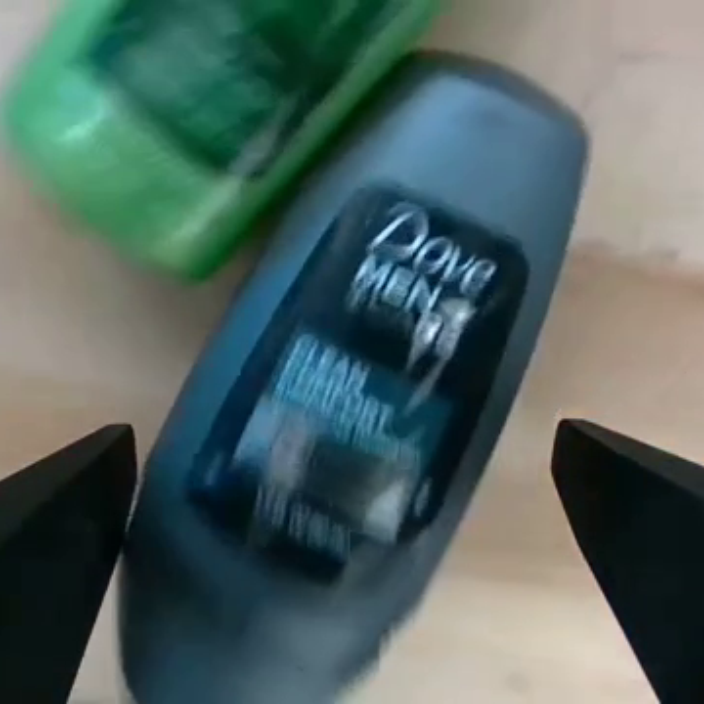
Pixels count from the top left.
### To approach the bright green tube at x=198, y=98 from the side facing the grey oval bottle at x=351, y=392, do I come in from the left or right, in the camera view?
right

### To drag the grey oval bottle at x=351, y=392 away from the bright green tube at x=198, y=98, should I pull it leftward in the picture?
no

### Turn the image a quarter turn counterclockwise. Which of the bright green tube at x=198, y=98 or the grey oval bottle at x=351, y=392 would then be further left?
the bright green tube

